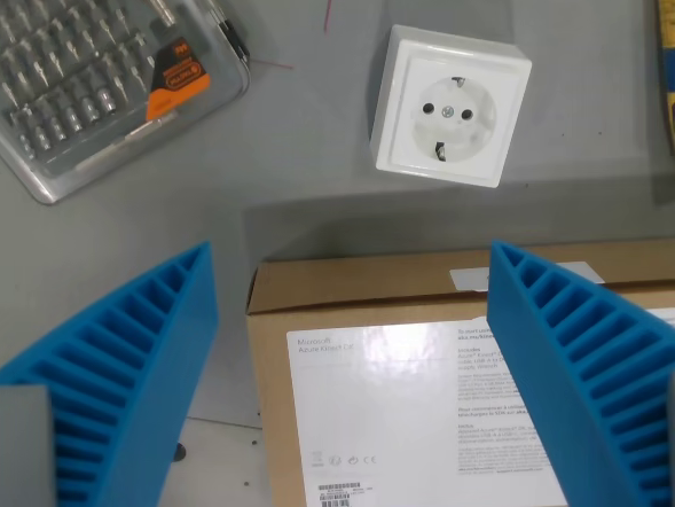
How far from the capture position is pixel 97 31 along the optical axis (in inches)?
13.23

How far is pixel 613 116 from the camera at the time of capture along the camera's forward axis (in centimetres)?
36.7

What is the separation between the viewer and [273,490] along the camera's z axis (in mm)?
395

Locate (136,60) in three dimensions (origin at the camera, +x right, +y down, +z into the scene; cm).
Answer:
(-9.7, -9.4, 34.0)

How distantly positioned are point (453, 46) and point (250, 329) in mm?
169

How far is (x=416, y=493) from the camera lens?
0.395 meters

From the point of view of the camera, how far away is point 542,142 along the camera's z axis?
0.374 meters

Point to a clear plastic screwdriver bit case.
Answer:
(92, 70)

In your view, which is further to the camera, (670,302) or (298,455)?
(298,455)

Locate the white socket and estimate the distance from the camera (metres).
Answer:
(449,108), 0.333 metres

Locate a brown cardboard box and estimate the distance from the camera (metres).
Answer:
[414,397], 0.368 metres

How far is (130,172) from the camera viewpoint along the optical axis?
0.383 metres

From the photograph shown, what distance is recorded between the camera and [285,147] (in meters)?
0.376

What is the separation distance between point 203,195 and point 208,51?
8.4 cm

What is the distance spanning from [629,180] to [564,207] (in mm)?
37

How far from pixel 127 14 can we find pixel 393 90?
0.432ft

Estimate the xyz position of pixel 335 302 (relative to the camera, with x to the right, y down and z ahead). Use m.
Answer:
(-0.001, 0.025, 0.353)

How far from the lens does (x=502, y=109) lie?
0.318 meters

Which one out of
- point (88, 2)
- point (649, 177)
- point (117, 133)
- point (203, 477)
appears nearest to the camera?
point (88, 2)

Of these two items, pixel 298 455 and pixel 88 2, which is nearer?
pixel 88 2
